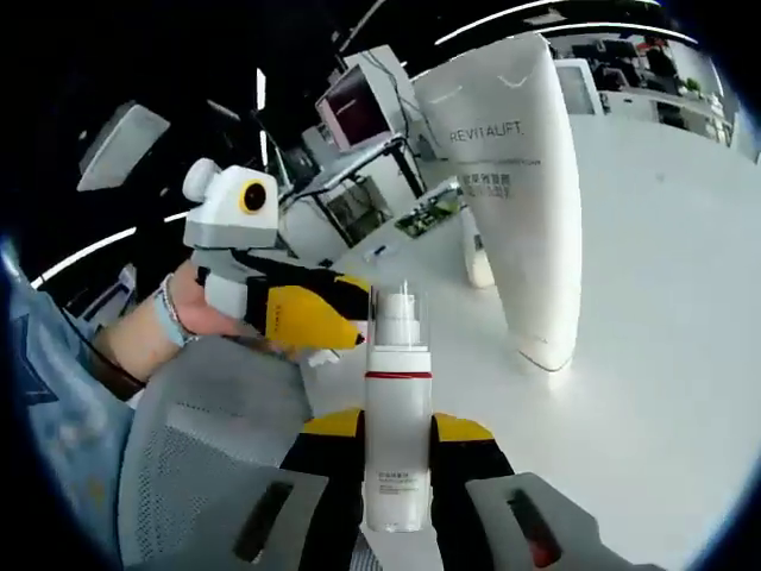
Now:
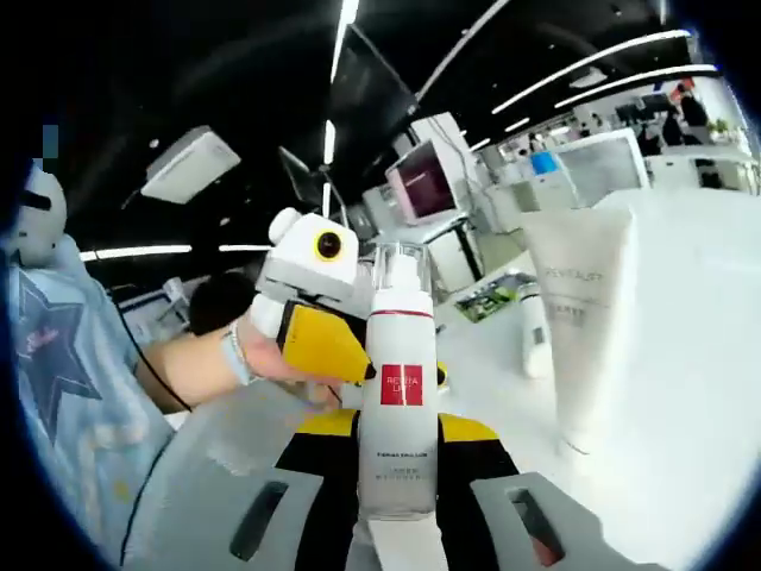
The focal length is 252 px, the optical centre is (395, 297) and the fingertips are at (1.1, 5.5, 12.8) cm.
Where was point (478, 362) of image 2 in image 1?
[422, 278]
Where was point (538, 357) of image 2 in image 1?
[480, 265]
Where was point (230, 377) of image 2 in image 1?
[166, 340]
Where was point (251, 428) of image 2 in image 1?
[206, 392]
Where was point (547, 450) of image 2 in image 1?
[505, 366]
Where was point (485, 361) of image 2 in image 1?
[429, 276]
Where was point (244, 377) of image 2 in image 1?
[178, 337]
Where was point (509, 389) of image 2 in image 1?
[457, 303]
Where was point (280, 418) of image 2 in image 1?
[232, 375]
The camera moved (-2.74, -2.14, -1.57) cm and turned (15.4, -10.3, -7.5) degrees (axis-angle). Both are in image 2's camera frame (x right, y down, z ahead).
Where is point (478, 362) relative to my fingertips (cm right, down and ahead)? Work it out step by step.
Match in image 1: (422, 278)
Lens distortion: too large to triangulate
Depth: about 31.0 cm
Right of the camera: about 10.9 cm
Down from the camera: about 8.5 cm
Offset = (right, down, depth) - fingertips = (10.9, 8.5, 31.0) - (1.1, 5.5, 12.8) = (9.8, 3.0, 18.2) cm
If I closed now, would that point be between the fingertips? no
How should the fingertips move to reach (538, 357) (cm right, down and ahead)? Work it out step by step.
Match in image 1: (480, 265)
Lens distortion: too large to triangulate
Depth: about 22.0 cm
Right of the camera: about 14.4 cm
Down from the camera: about 6.1 cm
Offset = (right, down, depth) - fingertips = (14.4, 6.1, 22.0) - (1.1, 5.5, 12.8) = (13.3, 0.6, 9.2) cm
If I closed now, would that point be between the fingertips? no
